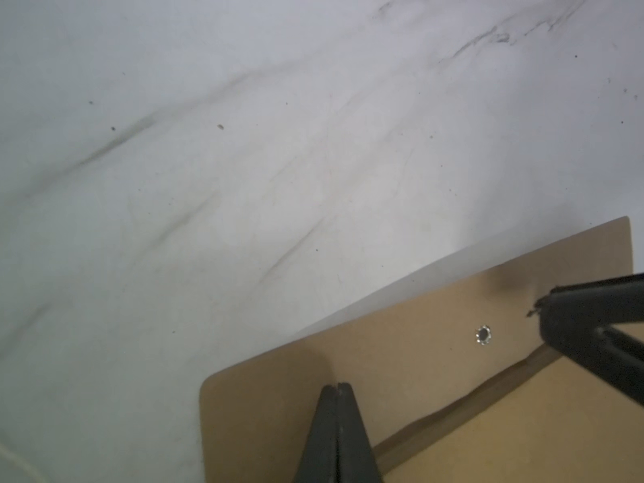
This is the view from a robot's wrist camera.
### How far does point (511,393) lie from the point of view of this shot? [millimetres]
about 122 mm

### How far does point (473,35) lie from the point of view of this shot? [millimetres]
about 166 mm

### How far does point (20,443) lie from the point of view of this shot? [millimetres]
about 73 mm

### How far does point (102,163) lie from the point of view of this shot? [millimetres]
about 93 mm

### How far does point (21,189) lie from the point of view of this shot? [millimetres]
about 85 mm

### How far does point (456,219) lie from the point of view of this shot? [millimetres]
about 130 mm

